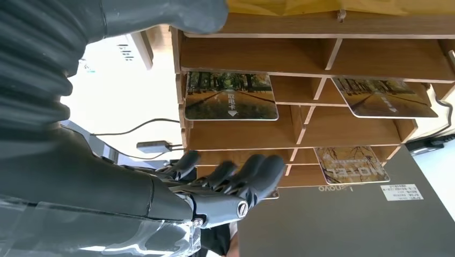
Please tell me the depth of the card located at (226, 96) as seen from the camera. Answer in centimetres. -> I'd say 13.7 cm.
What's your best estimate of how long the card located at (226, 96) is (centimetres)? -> 5.2 cm end to end.
